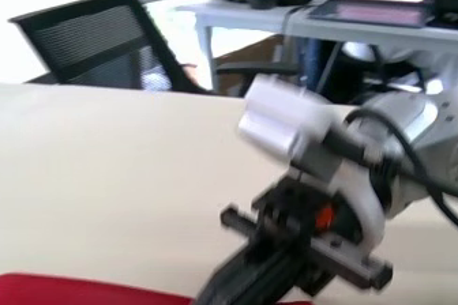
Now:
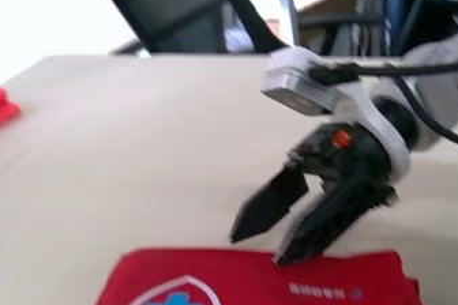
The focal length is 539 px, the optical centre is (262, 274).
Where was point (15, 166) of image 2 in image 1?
out of view
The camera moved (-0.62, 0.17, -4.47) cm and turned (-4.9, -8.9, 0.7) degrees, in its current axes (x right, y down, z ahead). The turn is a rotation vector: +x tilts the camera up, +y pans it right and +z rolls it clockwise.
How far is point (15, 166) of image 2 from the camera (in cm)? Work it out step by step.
Match in image 1: out of view, so can't triangulate
Depth ≈ 55.8 cm
